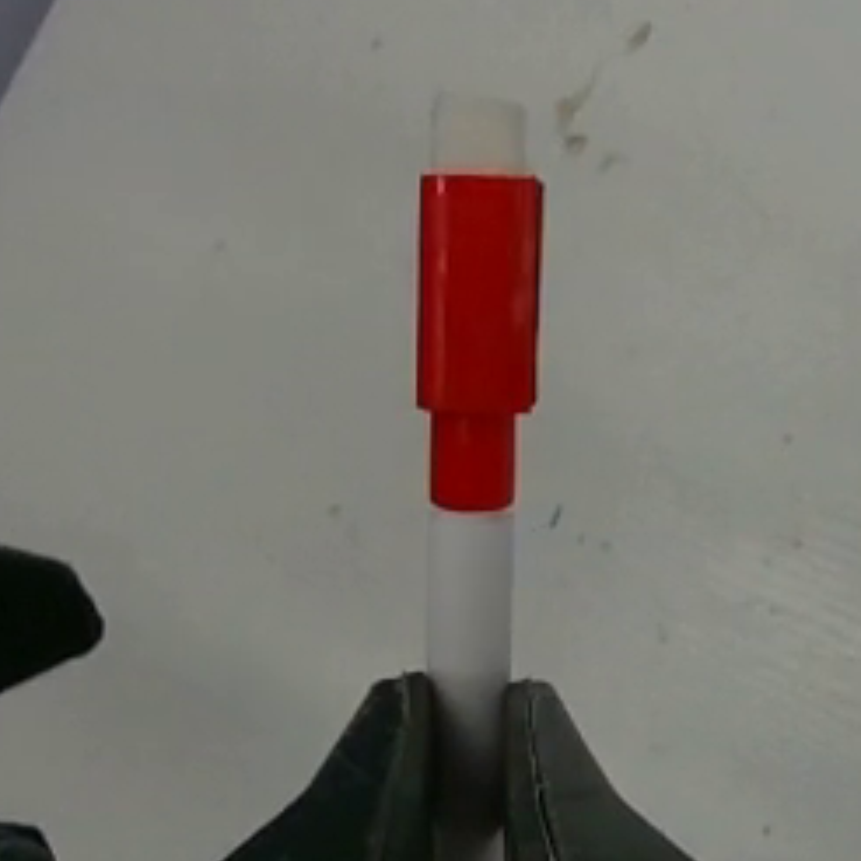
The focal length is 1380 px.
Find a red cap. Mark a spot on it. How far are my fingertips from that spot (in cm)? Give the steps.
Where the fingertips would meet: at (466, 663), depth ≈ 14.9 cm
Red cap: at (477, 215), depth ≈ 13.0 cm
Forward = object depth - fingertip depth = 13.0 - 14.9 = -1.9 cm
Right of the fingertips ≈ 0.1 cm
Down from the fingertips ≈ -4.4 cm
Straight-line distance = √(forward² + right² + down²) = √((-1.9)² + 0.1² + (-4.4)²) = 4.8 cm
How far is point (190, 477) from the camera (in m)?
0.456
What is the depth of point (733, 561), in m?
0.343
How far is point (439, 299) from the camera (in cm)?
13.2
